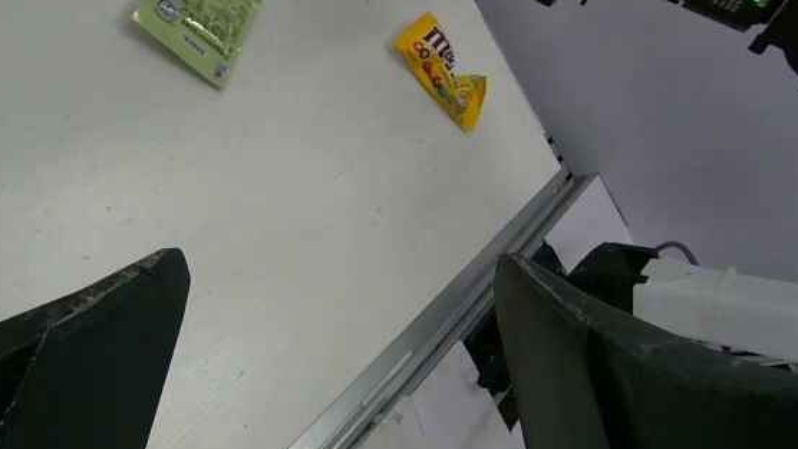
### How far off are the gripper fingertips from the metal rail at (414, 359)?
0.404 m

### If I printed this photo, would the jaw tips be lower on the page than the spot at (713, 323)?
no

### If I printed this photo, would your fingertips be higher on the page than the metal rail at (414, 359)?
yes

